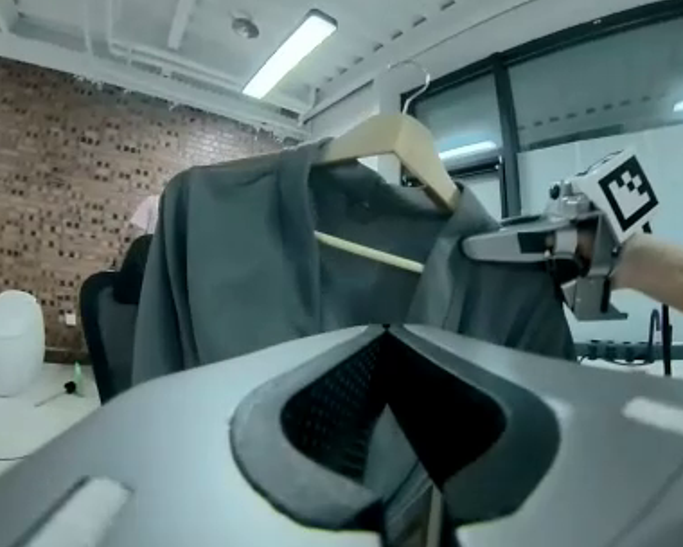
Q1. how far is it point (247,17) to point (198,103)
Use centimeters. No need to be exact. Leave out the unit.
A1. 126

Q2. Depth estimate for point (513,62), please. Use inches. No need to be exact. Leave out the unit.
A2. 52

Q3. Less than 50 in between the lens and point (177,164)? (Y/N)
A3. N

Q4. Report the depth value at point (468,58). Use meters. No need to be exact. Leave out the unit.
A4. 1.49

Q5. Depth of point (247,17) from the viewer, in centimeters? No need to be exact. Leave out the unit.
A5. 122

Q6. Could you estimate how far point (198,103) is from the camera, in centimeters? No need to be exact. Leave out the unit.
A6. 220

